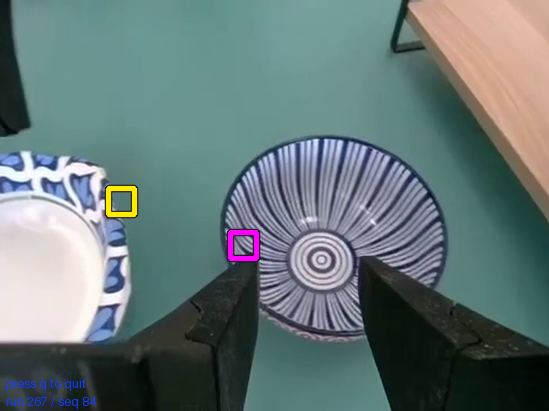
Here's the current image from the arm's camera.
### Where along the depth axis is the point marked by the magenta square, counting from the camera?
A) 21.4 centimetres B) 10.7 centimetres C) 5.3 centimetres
A) 21.4 centimetres

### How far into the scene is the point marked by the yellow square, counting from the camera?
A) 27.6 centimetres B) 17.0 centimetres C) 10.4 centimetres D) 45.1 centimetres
A) 27.6 centimetres

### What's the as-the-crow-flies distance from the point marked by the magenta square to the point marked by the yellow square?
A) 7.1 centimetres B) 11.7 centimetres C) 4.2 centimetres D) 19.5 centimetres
B) 11.7 centimetres

